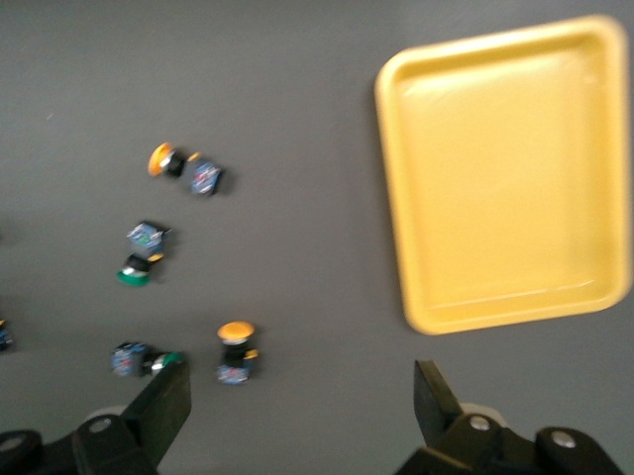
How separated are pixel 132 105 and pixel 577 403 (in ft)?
2.301

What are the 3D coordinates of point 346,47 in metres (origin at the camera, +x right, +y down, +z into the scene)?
(0.031, -0.223, 0.444)

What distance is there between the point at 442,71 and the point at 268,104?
8.12 inches

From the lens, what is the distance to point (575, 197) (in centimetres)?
46.3

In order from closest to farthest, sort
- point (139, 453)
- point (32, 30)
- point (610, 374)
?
point (139, 453) → point (32, 30) → point (610, 374)

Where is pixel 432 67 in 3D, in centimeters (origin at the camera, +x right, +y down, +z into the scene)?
(12.8, -19.5, 43.2)

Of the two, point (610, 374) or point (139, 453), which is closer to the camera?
point (139, 453)

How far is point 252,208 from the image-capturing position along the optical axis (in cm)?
48.6

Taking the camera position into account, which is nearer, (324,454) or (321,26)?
(321,26)

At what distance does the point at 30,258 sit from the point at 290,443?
0.442 m

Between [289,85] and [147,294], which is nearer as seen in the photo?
[289,85]

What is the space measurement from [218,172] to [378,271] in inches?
9.22

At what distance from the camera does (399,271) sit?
0.493m

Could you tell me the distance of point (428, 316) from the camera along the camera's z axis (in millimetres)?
480

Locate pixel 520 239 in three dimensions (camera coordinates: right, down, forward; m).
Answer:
(0.251, 0.001, 0.476)

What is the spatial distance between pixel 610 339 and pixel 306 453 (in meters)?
0.442

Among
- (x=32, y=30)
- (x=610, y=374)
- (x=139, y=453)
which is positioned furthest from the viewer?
(x=610, y=374)

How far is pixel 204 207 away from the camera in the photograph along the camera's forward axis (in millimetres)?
489

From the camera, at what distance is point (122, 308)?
519 millimetres

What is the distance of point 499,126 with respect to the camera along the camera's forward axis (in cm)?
45.1

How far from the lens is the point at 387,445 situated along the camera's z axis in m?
0.543

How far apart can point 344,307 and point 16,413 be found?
19.93 inches

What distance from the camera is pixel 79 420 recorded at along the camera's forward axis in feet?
1.822
